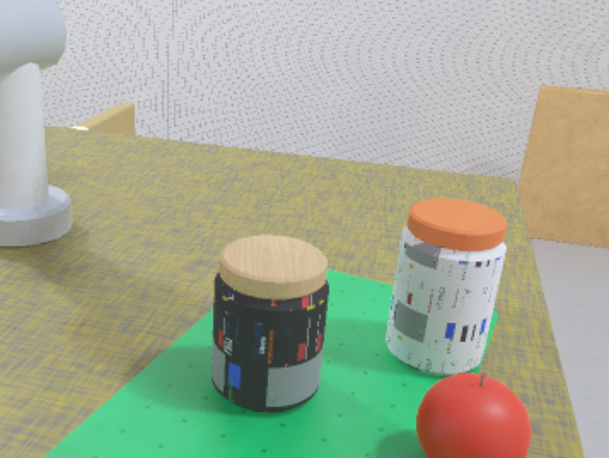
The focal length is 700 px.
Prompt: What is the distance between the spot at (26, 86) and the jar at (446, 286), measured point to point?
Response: 16.6 inches

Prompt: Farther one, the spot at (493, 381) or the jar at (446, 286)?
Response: The jar at (446, 286)

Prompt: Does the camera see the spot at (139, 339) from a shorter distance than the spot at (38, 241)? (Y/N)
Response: Y

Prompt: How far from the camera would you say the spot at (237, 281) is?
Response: 17.1 inches

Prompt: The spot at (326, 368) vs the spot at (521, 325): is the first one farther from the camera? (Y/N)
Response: N

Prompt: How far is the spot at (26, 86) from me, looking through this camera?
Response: 25.2 inches

